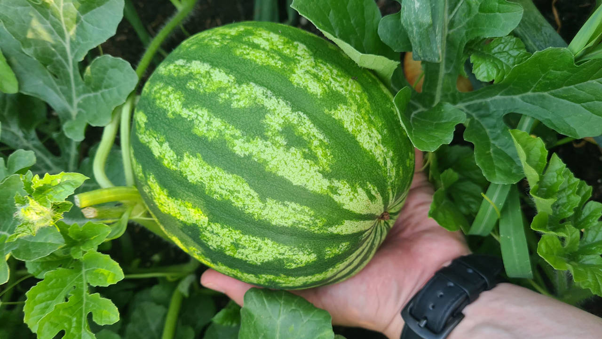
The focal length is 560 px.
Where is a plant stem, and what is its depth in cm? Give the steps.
Location: (126, 139)
Opposite edges: (126, 184), (130, 94)
Size in pixels = sqrt((130 - 126)**2 + (184 - 94)**2) = 90 px
Physical size ~ 5.5 cm
Depth = focal length * physical size / size in pixels = 560 * 5.5 / 90 = 34.2 cm
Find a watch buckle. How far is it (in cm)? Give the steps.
Location: (423, 322)
Opposite edges: (401, 317), (453, 328)
Size in pixels = sqrt((453 - 401)**2 + (328 - 317)**2) = 53 px
Physical size ~ 3.2 cm
Depth = focal length * physical size / size in pixels = 560 * 3.2 / 53 = 33.8 cm
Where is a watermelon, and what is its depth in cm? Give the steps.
Location: (271, 154)
Opposite edges: (148, 79), (389, 229)
Size in pixels = sqrt((389 - 148)**2 + (229 - 79)**2) = 284 px
Physical size ~ 14.8 cm
Depth = focal length * physical size / size in pixels = 560 * 14.8 / 284 = 29.2 cm
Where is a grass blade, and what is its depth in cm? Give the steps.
Location: (514, 238)
Opposite edges: (511, 186), (518, 277)
Size in pixels = sqrt((518 - 511)**2 + (277 - 186)**2) = 91 px
Physical size ~ 5.3 cm
Depth = focal length * physical size / size in pixels = 560 * 5.3 / 91 = 32.6 cm
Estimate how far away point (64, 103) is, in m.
0.350
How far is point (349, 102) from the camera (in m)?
0.296
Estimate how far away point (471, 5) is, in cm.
30.0
